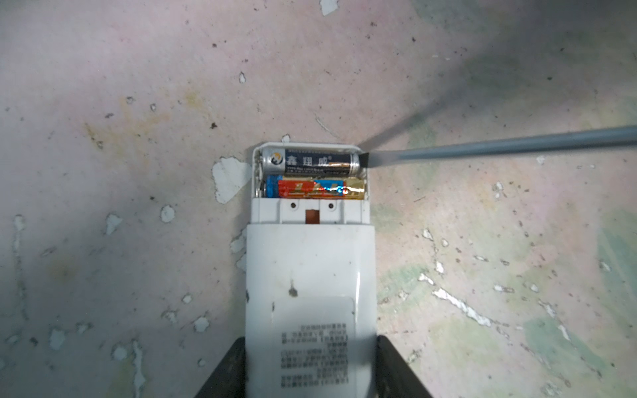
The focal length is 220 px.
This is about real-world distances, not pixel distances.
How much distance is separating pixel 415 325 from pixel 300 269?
0.064m

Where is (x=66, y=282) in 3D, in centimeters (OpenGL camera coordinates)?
(-10.4, -2.5, -9.5)

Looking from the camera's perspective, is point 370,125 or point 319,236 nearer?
point 319,236

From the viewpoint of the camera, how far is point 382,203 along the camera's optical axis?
4.34 inches

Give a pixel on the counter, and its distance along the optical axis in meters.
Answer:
(138, 172), 0.101 meters

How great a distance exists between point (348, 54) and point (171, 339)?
152mm

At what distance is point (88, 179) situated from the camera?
0.326 feet

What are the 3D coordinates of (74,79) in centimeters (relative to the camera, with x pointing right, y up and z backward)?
(-10.8, 6.0, -10.3)

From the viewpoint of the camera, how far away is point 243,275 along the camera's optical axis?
10.1 cm

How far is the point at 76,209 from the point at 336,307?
0.119m

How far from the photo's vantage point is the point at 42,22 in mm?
104

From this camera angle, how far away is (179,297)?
98mm

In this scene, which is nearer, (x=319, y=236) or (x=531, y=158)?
(x=319, y=236)

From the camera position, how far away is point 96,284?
9.6 centimetres

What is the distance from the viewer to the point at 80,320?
94 mm

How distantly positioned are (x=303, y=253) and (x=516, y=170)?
0.122 metres

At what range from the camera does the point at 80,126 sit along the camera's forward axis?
101 millimetres
